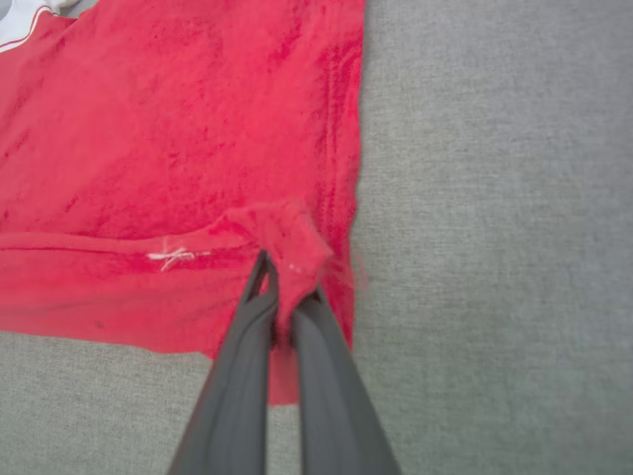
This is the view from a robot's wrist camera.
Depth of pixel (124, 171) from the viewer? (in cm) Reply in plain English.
The distance between the lens and pixel (124, 171) is 18.3cm.
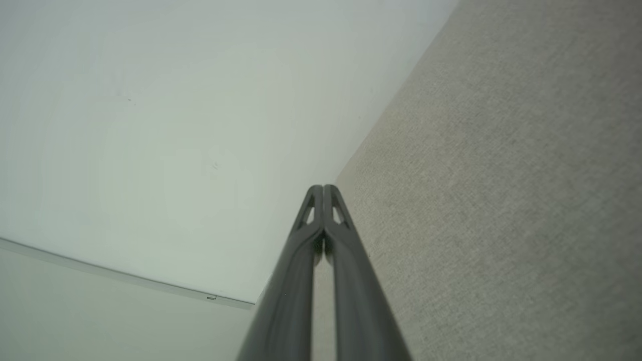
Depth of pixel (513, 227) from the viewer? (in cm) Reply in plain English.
The distance between the lens and pixel (513, 227) is 15.0cm.
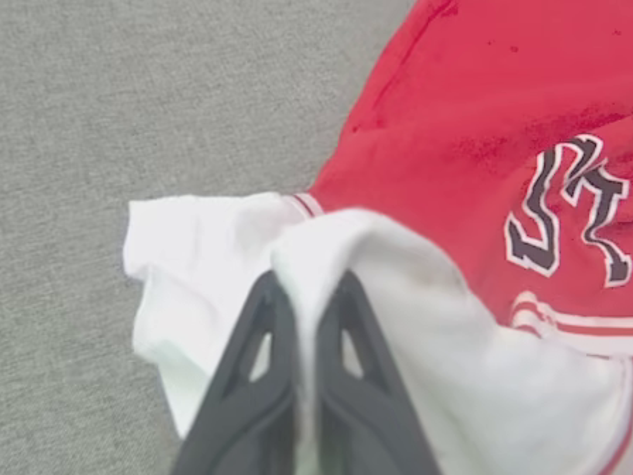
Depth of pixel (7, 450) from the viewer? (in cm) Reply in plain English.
The distance between the lens and pixel (7, 450) is 20.7cm.
